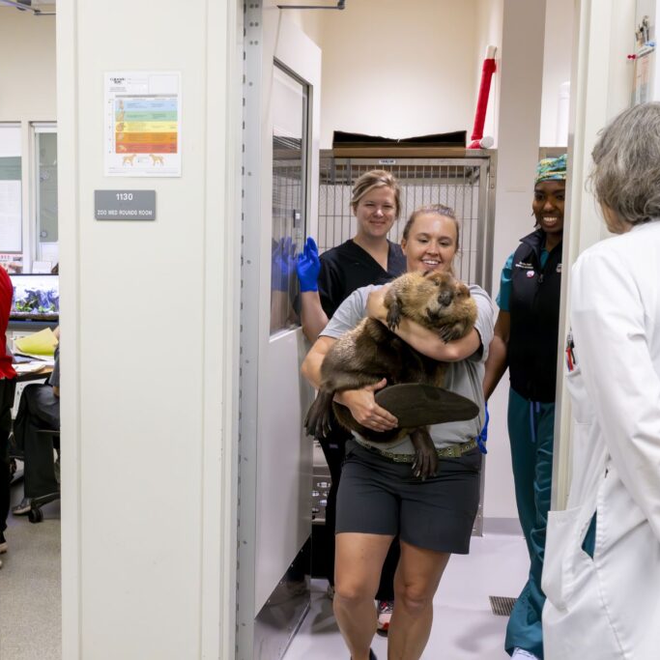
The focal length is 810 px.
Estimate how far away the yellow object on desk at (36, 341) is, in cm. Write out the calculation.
Edges: (14, 340), (58, 342)
Real size ~ 27.8 cm
Apparent size = sqrt((58 - 14)**2 + (342 - 340)**2) = 44 px
Distance = focal length * real size / apparent size = 810 * 27.8 / 44 = 511.8 cm
